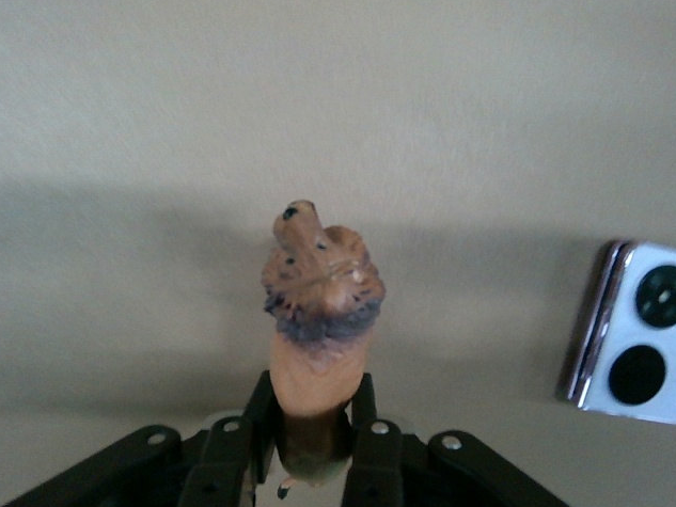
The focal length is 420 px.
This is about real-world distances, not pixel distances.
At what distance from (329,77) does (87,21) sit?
9.3cm

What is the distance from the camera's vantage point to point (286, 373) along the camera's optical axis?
118 millimetres

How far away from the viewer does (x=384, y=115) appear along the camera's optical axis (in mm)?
176

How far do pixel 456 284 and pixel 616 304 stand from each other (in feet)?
0.244

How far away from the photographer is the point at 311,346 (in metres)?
0.107

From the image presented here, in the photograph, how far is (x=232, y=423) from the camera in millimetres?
120

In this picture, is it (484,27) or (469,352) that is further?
(469,352)

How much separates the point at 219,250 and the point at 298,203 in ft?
0.271

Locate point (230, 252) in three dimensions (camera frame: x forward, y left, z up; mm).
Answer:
(176, 46, 0)

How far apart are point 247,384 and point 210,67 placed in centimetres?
13.5

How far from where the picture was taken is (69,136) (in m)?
0.161

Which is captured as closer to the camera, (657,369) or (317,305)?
(317,305)

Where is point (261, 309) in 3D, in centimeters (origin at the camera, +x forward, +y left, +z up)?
(18.1, 3.4, -2.4)

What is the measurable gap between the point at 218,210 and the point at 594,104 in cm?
17.5

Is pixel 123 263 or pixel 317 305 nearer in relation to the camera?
pixel 317 305

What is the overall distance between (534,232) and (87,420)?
218 millimetres

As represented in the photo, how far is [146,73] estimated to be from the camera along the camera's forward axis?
0.161 m

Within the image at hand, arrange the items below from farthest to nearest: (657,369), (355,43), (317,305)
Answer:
(657,369) → (355,43) → (317,305)

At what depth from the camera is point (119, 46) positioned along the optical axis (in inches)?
6.25

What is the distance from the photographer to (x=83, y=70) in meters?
0.158

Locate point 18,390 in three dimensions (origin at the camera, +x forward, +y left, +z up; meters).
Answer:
(0.173, 0.134, -0.057)

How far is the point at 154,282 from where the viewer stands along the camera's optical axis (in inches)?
6.83

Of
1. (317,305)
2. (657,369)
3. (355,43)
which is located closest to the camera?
(317,305)
